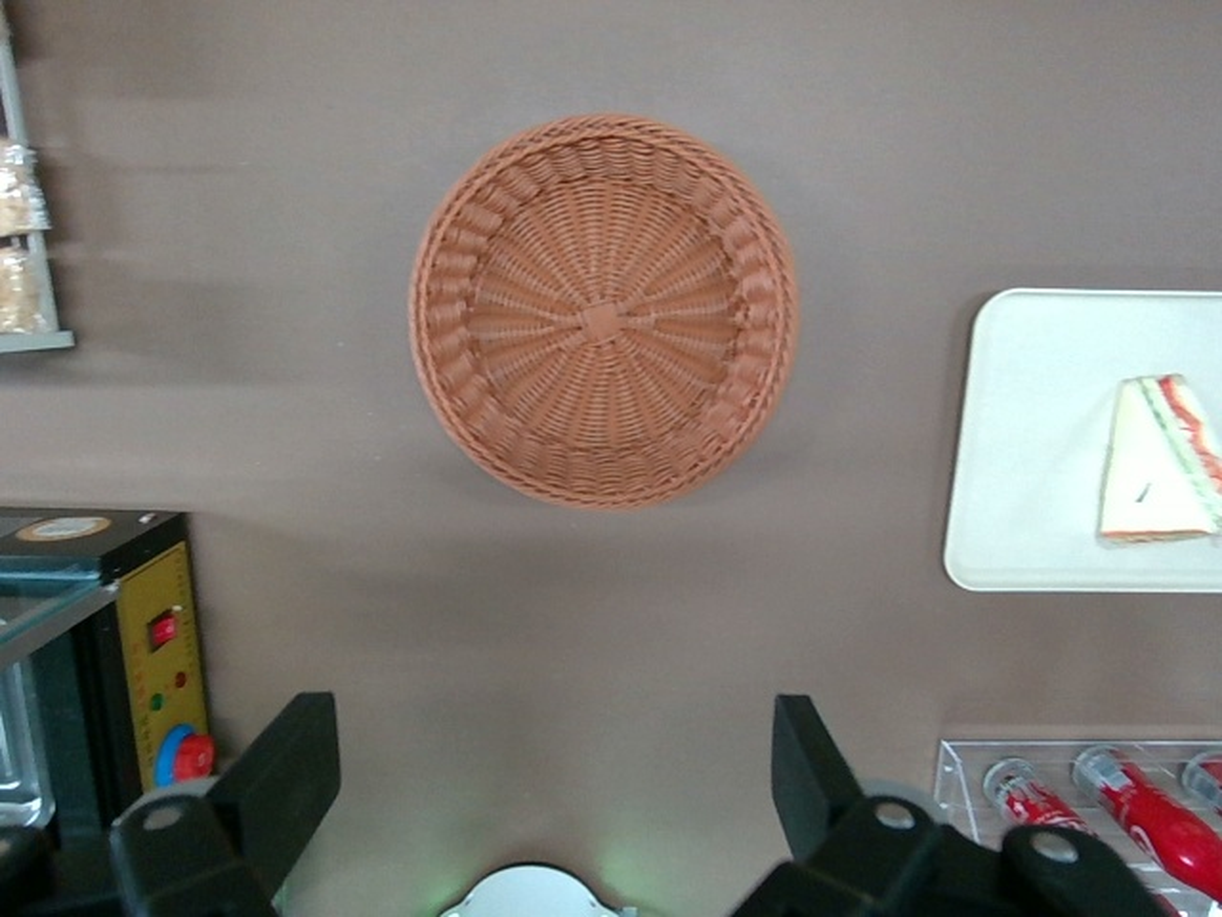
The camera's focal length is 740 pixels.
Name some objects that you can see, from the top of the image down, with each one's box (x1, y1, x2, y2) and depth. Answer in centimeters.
1. round wicker basket: [411, 115, 798, 508]; 60.1 cm
2. white rectangular tray: [943, 288, 1222, 592]; 62.8 cm
3. sandwich: [1100, 374, 1222, 543]; 60.4 cm
4. black and yellow machine: [0, 508, 214, 846]; 54.6 cm
5. red soda bottle: [1073, 745, 1222, 900]; 61.5 cm
6. red soda bottle: [983, 757, 1094, 835]; 68.8 cm

